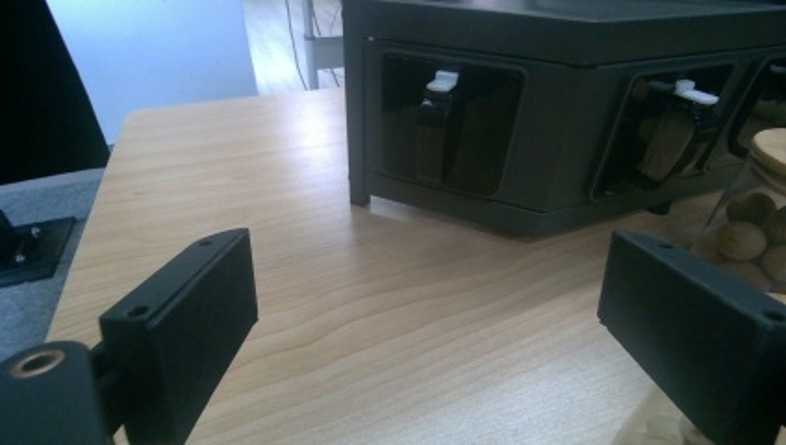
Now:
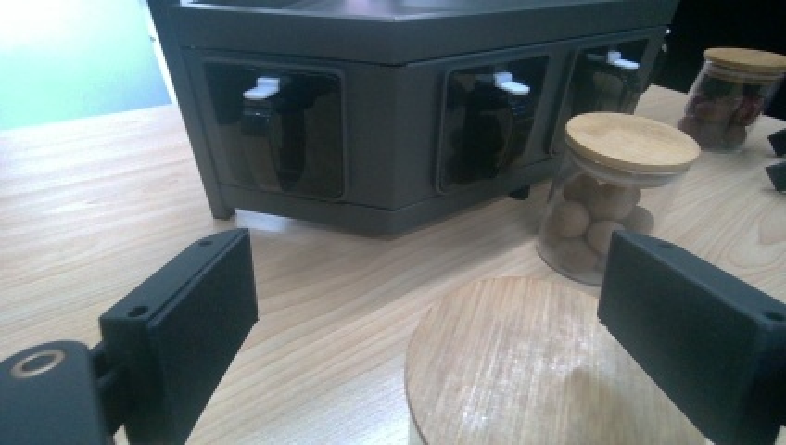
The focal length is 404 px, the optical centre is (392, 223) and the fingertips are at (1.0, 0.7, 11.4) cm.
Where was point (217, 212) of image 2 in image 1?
[355, 197]
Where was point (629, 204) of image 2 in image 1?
out of view
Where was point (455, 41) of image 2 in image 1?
[644, 45]
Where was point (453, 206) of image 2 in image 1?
[596, 215]
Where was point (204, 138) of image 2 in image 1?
[362, 124]
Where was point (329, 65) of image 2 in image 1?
[514, 63]
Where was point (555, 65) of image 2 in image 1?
[736, 75]
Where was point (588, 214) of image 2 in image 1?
[765, 236]
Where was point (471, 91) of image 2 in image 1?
[645, 98]
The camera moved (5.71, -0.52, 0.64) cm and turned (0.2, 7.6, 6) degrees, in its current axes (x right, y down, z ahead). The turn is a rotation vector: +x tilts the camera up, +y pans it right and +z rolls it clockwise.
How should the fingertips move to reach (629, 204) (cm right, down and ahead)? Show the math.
Same point in image 1: out of view, so can't triangulate
Depth ≈ 20.5 cm
Right of the camera = (x - centre x) × depth / focal length = (629 - 392) × 20.5 / 404 = 12.0 cm
Down from the camera = (y - centre y) × depth / focal length = (204 - 223) × 20.5 / 404 = -1.0 cm
From the fingertips = (right, down, depth) - fingertips = (12.0, -1.0, 20.5) - (1.0, 0.7, 11.4) = (11.0, -1.7, 9.1) cm
Between the fingers? no
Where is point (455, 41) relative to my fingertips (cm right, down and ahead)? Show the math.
Same point in image 1: (644, 45)
Lens distortion: small
With the camera's turn undone = (644, 45) rotated by (-0.2, -7.6, -6) degrees = (557, 37)
Disparity in x = 557 - 455 = 102 px
Pixels from centre = 557 - 392 = 165 px
Depth = (focal length × move right - pixels from centre × move ahead) / disparity = (404 × 5.71 - 165 × 0.64) / 102 = (2306.84 - 105.6) / 102 = 2201.24 / 102 = 21.6 cm
Right of the camera = (x - centre x) × depth / focal length = (455 - 392) × 21.6 / 404 = 3.4 cm
Down from the camera = (y - centre y) × depth / focal length = (41 - 223) × 21.6 / 404 = -9.7 cm
From the fingertips = (right, down, depth) - fingertips = (3.4, -9.7, 21.6) - (1.0, 0.7, 11.4) = (2.4, -10.4, 10.2) cm
Between the fingers? no
